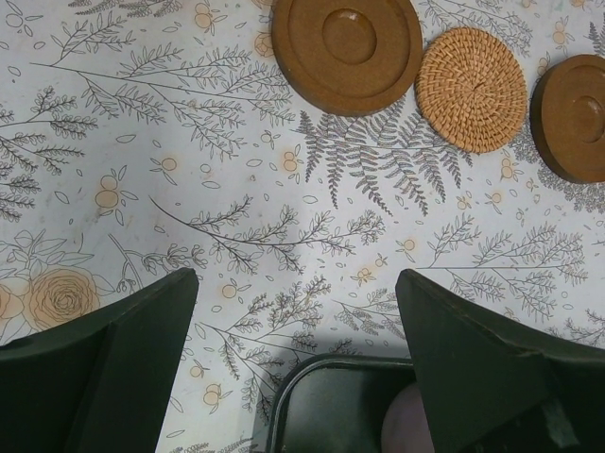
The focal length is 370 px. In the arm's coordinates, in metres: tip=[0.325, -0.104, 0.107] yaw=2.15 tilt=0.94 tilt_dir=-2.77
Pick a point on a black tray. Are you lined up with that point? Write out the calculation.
Black tray: pixel (333, 401)
Spot straight below the gripper: (257, 264)
Gap right in the picture ≈ 0.053 m
Gap up in the picture ≈ -0.097 m
Picture right, in the arm's axes = (cos(yaw), sin(yaw)) = (cos(2.15), sin(2.15)) = (-0.547, 0.837)
Picture up, in the arm's axes = (-sin(yaw), cos(yaw)) = (-0.837, -0.547)
Move = gap right × picture right + gap up × picture up = 0.053 × (-0.547, 0.837) + (-0.097) × (-0.837, -0.547) = (0.052, 0.097) m
New position = tip + move = (0.325, -0.104) + (0.052, 0.097) = (0.377, -0.007) m
Distance to move = √(0.052² + 0.097²) = 0.110 m
Lined up (within 0.02 m)? 0.110 ≥ 0.02, so no
